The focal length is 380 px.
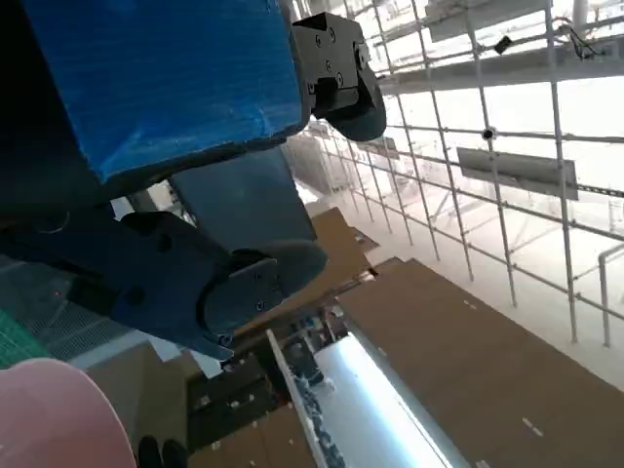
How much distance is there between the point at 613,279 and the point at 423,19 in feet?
8.177

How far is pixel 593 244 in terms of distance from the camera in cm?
269.0

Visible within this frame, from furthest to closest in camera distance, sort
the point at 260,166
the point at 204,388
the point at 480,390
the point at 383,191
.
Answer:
the point at 383,191, the point at 204,388, the point at 480,390, the point at 260,166

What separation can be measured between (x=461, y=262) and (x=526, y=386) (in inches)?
71.63

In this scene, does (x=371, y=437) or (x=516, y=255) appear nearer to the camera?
(x=371, y=437)

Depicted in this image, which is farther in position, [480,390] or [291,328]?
[291,328]

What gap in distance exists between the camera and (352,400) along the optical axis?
2702 millimetres

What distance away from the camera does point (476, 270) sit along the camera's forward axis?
11.698 ft

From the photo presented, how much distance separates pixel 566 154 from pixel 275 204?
232.0 cm

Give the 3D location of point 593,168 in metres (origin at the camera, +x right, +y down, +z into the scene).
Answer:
(1.887, -0.456, 2.529)

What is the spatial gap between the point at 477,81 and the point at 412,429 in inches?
103.15

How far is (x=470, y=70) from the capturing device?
305.0 centimetres

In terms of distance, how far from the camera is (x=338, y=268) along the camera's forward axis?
3.657m

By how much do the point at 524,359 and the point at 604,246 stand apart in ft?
3.579

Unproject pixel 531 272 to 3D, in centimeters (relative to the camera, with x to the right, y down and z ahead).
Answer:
(181.4, 29.6, 311.6)

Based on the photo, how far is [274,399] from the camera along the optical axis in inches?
104.86

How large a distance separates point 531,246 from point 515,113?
109.3 cm

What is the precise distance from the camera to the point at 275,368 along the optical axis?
3.042 meters

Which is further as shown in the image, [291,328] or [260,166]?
[291,328]

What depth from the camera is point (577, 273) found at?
279.7cm

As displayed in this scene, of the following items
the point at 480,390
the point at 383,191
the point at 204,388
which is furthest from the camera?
the point at 383,191

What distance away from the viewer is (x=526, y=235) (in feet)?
10.543

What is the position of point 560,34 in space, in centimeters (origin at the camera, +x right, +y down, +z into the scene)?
(152.3, -123.4, 231.3)
